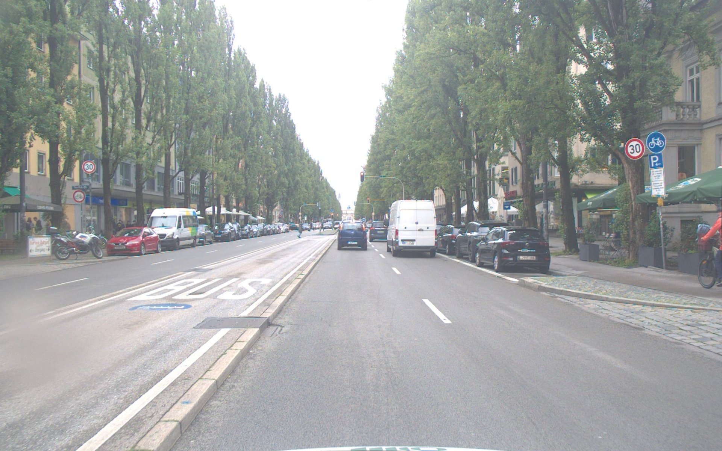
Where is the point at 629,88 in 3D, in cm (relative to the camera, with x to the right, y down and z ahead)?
(881, -425, 2035)

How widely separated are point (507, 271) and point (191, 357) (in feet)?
48.0

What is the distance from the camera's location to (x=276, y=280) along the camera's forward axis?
15.0 m

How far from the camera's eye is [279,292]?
40.7 feet

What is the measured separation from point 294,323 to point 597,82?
16032 mm

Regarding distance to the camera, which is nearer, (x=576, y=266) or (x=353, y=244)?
(x=576, y=266)

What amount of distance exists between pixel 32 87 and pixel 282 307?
74.0 ft

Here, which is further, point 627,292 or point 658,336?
point 627,292

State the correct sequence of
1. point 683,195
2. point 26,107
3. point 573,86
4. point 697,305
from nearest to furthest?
point 697,305 < point 683,195 < point 573,86 < point 26,107

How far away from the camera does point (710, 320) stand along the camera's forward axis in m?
9.23

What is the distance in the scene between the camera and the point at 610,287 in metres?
13.5

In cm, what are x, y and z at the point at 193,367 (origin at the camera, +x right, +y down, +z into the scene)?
(-169, 136, 594)

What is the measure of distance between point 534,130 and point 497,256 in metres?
10.9

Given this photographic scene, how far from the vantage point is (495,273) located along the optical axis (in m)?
19.0

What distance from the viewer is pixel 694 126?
27982 millimetres

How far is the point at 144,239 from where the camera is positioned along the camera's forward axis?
32151 millimetres

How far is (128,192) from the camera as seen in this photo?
55.8 meters

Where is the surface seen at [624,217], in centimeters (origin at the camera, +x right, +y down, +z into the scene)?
(894, -16, 2110)

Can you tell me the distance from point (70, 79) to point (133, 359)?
3108 centimetres

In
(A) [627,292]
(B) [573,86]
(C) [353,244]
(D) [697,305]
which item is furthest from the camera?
(C) [353,244]

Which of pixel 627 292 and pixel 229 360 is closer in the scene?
pixel 229 360

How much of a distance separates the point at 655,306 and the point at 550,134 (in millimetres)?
13964

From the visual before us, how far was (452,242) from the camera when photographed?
30370 millimetres
